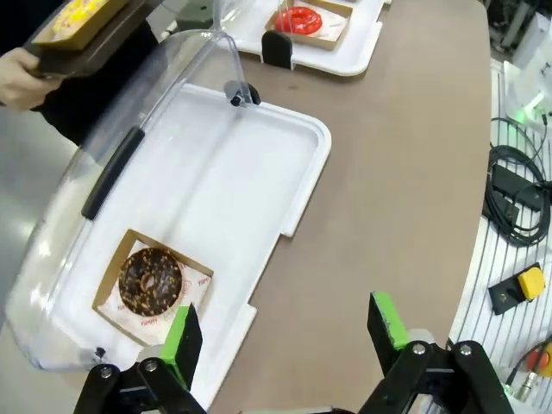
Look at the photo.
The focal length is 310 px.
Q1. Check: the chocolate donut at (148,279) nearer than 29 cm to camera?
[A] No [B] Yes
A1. [A]

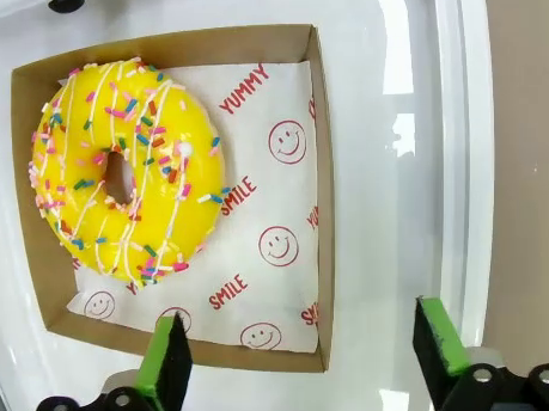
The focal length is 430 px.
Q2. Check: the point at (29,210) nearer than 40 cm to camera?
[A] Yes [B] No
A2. [A]

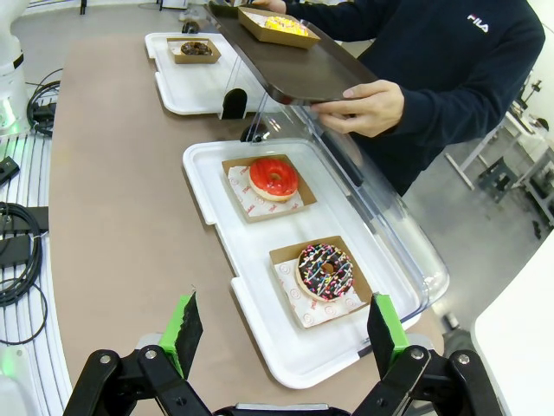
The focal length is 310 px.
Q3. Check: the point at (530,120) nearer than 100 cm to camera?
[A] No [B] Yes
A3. [A]

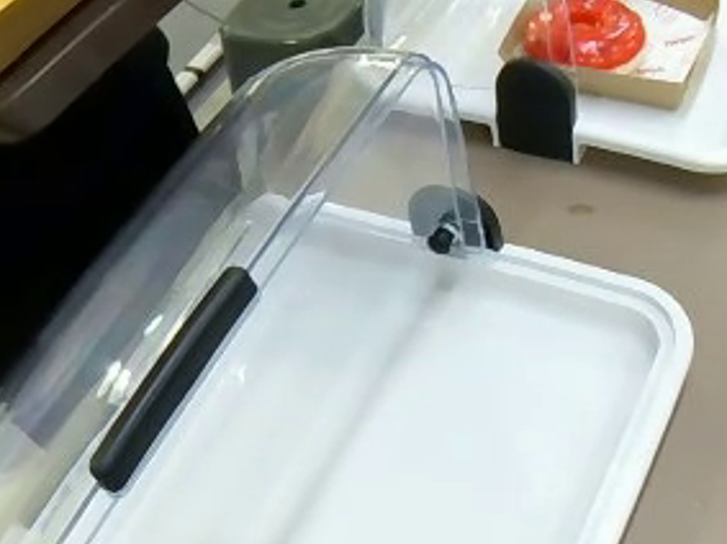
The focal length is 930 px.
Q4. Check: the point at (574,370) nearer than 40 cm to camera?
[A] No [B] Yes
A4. [A]

